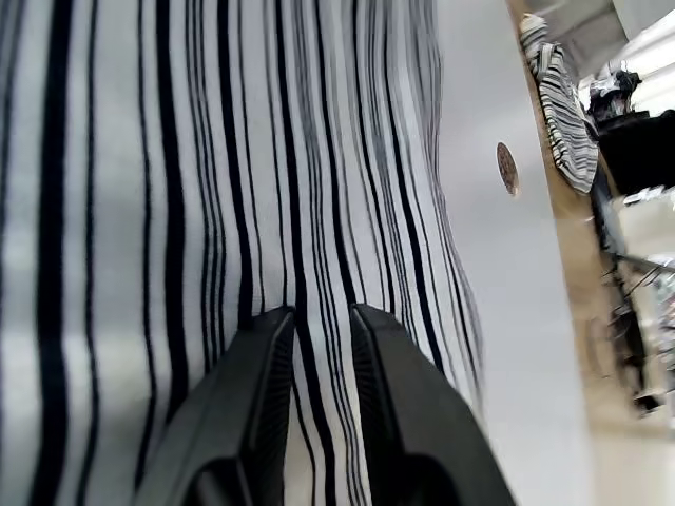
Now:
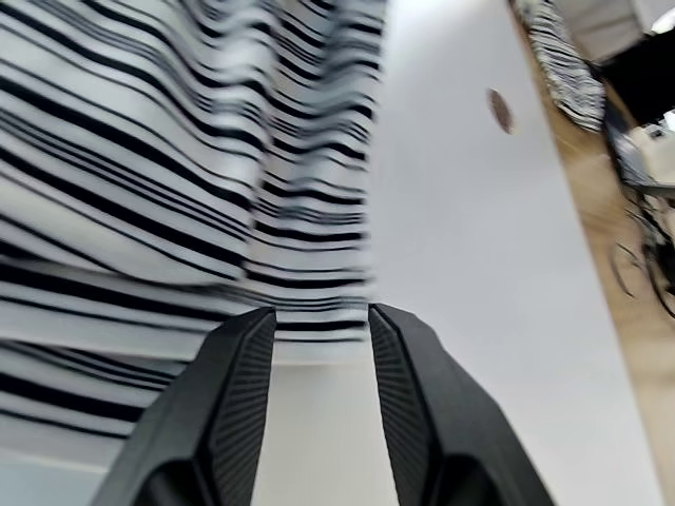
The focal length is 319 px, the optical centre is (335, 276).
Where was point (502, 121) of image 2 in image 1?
[509, 179]
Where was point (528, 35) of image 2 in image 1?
[539, 87]
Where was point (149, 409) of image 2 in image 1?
on the gripper
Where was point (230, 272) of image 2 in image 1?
moved
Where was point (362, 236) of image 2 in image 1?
moved
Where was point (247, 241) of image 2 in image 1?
moved
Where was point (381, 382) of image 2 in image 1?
on the gripper
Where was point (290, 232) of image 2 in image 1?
moved
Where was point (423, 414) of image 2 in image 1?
on the gripper
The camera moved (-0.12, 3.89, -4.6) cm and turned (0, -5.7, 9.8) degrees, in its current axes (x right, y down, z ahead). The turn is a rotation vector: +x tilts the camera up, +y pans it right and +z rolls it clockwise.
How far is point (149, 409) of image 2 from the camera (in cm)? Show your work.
Match in image 1: it moves with the camera, so can't triangulate
Depth ≈ 5.9 cm
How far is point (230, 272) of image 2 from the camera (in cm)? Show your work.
Match in image 1: it moved, so can't triangulate
Depth ≈ 10.9 cm
